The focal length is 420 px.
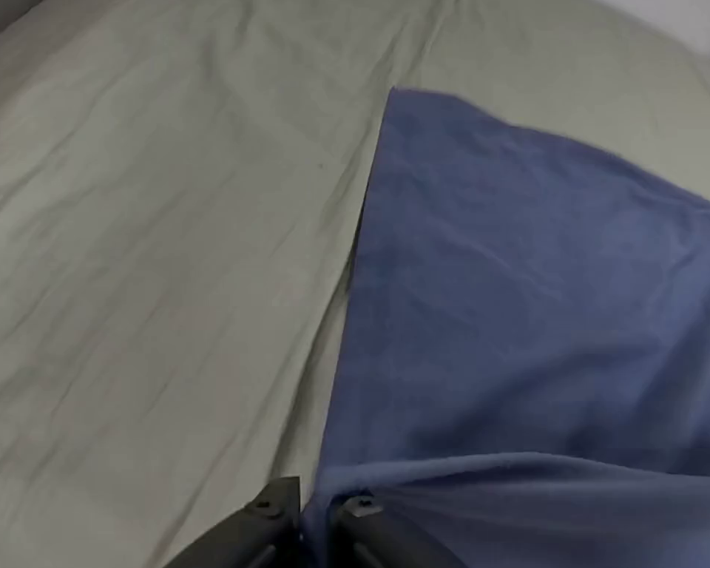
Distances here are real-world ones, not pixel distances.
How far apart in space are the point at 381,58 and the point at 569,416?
32.9 centimetres

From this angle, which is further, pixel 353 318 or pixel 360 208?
pixel 360 208

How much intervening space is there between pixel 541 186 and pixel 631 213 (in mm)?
86

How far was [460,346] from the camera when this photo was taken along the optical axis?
208 millimetres

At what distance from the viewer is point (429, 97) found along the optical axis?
1.069 feet

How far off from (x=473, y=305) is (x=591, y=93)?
1.119 ft

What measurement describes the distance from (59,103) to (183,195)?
0.188 meters

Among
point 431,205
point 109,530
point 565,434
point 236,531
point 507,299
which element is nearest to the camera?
point 236,531

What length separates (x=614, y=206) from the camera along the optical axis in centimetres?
29.0

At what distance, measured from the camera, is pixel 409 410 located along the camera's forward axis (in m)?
0.186

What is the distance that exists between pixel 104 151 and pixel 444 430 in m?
0.281

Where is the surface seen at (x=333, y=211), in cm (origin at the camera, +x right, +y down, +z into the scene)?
(-1.2, -4.2, 24.4)

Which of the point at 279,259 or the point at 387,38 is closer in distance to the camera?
the point at 279,259

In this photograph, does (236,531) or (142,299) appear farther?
(142,299)

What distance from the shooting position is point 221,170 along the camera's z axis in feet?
0.830

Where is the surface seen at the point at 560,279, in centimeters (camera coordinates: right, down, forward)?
(12.8, -0.4, 24.2)

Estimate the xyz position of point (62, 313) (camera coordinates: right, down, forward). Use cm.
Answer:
(-15.6, 1.4, 18.8)

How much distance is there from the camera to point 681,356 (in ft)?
0.738

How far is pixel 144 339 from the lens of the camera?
7.39 inches

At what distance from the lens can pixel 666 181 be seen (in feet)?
1.079

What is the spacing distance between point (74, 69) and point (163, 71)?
107 millimetres

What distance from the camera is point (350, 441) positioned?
175mm

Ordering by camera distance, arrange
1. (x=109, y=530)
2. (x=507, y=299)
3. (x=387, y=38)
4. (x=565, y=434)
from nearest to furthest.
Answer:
(x=109, y=530)
(x=565, y=434)
(x=507, y=299)
(x=387, y=38)
